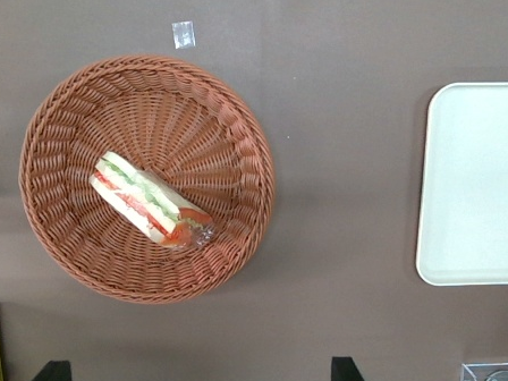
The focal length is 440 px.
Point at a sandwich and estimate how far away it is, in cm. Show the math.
Position in the image: (150, 201)
Edge pixels: (135, 226), (165, 184)
Apparent size = √((165 - 135)² + (226 - 184)²) = 52 px
Real size ≈ 5.7 cm
Distance from the camera = focal length · real size / apparent size = 440 · 5.7 / 52 = 48.2 cm
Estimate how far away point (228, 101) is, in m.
0.489
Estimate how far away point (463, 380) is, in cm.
63.0
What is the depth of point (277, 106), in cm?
54.7
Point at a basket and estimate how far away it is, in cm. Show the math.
Position in the image: (195, 112)
Edge pixels: (56, 87), (239, 270)
Apparent size = √((239 - 56)² + (270 - 87)²) = 259 px
Real size ≈ 29.6 cm
Distance from the camera = focal length · real size / apparent size = 440 · 29.6 / 259 = 50.3 cm
